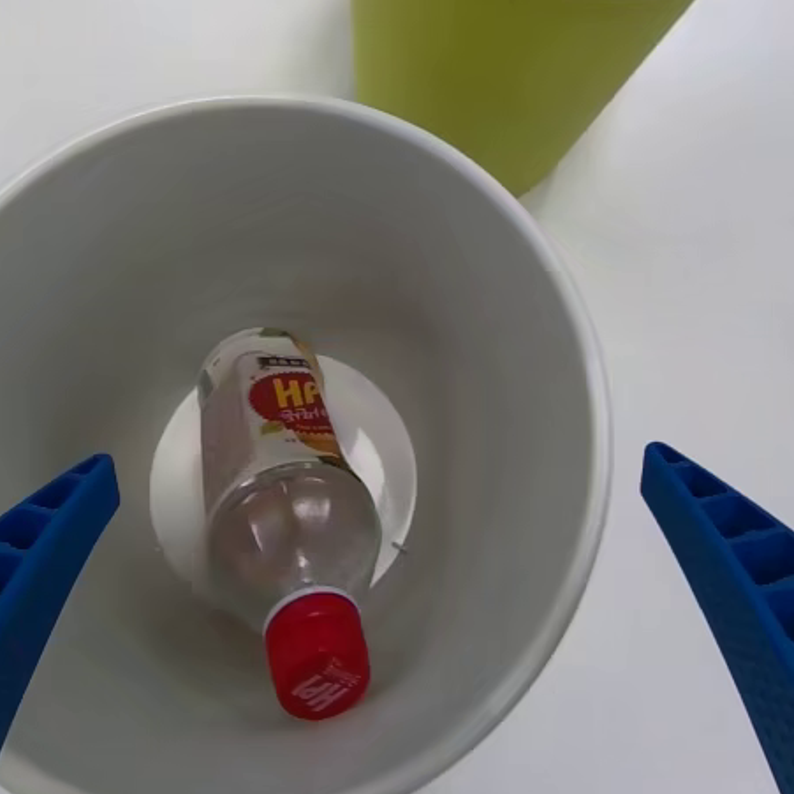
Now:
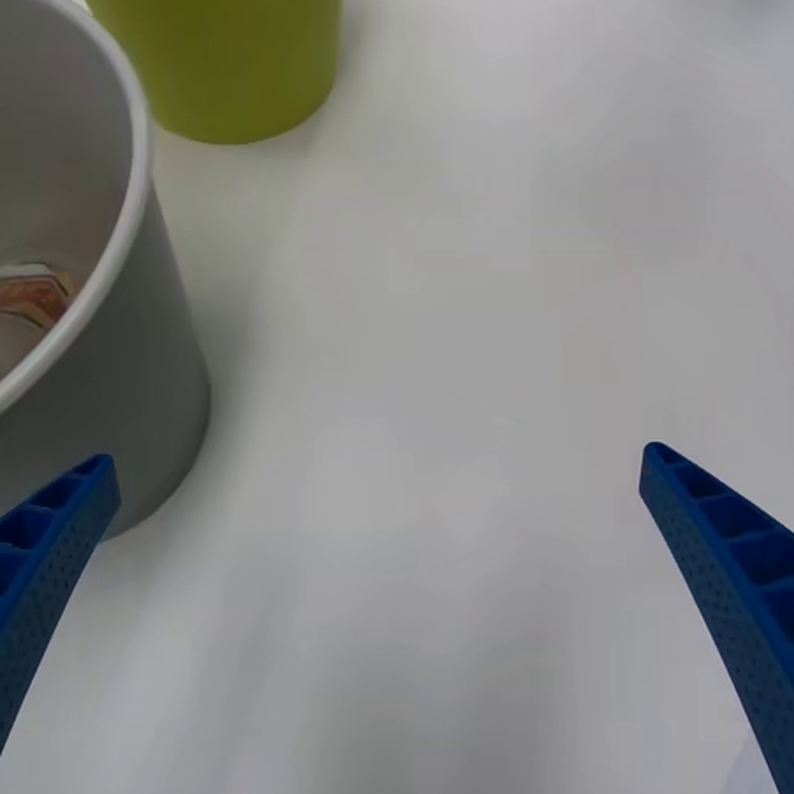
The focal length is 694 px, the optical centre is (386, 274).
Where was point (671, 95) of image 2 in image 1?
out of view
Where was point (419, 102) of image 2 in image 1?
[648, 190]
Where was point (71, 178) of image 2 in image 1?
[367, 287]
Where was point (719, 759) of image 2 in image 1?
out of view
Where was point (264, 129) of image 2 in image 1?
hidden
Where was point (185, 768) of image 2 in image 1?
out of view
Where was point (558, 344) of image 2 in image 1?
[761, 491]
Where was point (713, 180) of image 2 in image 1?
out of view
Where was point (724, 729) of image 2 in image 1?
out of view
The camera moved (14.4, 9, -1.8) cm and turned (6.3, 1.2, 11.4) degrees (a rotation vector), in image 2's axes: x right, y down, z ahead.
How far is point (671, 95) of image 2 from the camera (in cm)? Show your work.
Same point in image 1: out of view, so can't triangulate
Depth by eye ≈ 53.8 cm
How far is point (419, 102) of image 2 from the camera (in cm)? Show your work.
Same point in image 1: (648, 190)
Lens distortion: small
Corrected for the turn = (648, 190) rotated by (-6.3, -1.2, -11.4) degrees = (615, 219)
Disparity in x = 615 - 419 = 196 px
Pixels from centre = 615 - 386 = 229 px
Depth = (focal length · move right - pixels from centre · move ahead) / disparity = (694 · 14.4 - 229 · (-1.8)) / 196 = (9993.6 - (-412.2)) / 196 = 10405.8 / 196 = 53.1 cm
